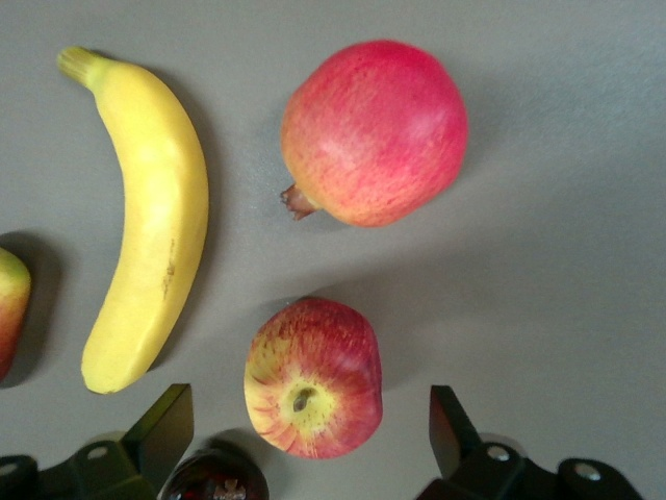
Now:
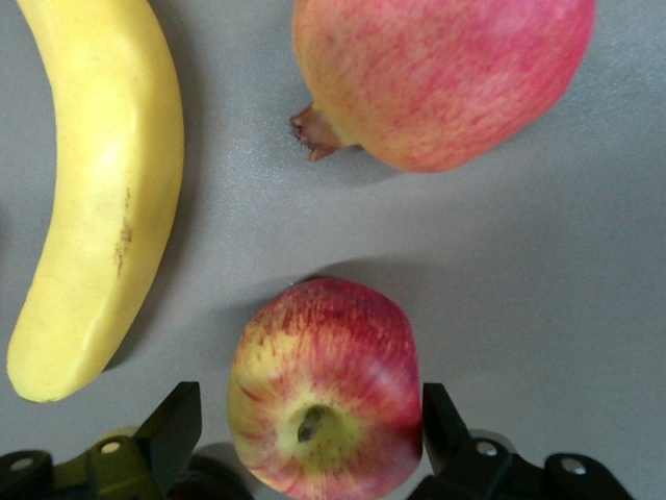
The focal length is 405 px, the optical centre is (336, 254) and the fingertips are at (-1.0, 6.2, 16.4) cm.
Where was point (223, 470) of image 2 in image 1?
[237, 449]
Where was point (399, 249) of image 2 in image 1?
[365, 276]
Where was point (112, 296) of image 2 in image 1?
[159, 313]
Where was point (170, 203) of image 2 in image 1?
[199, 246]
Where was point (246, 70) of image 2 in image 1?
[252, 150]
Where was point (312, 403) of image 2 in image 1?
[302, 384]
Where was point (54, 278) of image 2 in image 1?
[120, 301]
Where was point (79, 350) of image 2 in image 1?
[134, 353]
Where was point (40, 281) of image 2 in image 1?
[109, 304]
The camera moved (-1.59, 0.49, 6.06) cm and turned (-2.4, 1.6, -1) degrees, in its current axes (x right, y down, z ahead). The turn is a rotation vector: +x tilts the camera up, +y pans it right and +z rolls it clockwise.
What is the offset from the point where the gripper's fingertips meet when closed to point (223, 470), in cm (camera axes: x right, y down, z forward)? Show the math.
In image 1: (237, 449)
Lens distortion: small
With the camera's turn undone = (237, 449) rotated by (2.4, -1.6, 1) degrees = (224, 428)
Disparity in y = 428 - 470 = -42 px
Pixels from centre = 428 - 254 = 174 px
Depth = (focal length × move down - pixels from centre × move ahead) / disparity = (405 × 0.49 - 174 × 6.06) / (-42) = (198.45 - 1054.44) / (-42) = -855.99 / (-42) = 20.4 cm
Right of the camera = (x - centre x) × depth / focal length = (223 - 336) × 20.4 / 405 = -5.7 cm
Down from the camera = (y - centre y) × depth / focal length = (470 - 254) × 20.4 / 405 = 10.9 cm
Offset = (right, down, depth) - fingertips = (-5.7, 10.9, 20.4) - (-1.0, 6.2, 16.4) = (-4.7, 4.7, 4.0) cm
If I closed now, would that point be between the fingertips? no
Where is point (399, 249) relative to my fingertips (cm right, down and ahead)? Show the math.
In image 1: (365, 276)
Lens distortion: small
With the camera's turn undone = (365, 276) rotated by (2.4, -1.6, 1) degrees = (353, 259)
Disparity in x = 353 - 399 = -46 px
Pixels from centre = 353 - 336 = 17 px
Depth = (focal length × move right - pixels from centre × move ahead) / disparity = (405 × (-1.59) - 17 × 6.06) / (-46) = (-643.95 - 103.02) / (-46) = -746.97 / (-46) = 16.2 cm
Right of the camera = (x - centre x) × depth / focal length = (399 - 336) × 16.2 / 405 = 2.5 cm
Down from the camera = (y - centre y) × depth / focal length = (249 - 254) × 16.2 / 405 = -0.2 cm
Offset = (right, down, depth) - fingertips = (2.5, -0.2, 16.2) - (-1.0, 6.2, 16.4) = (3.5, -6.4, -0.2) cm
If I closed now, would that point be between the fingertips? no
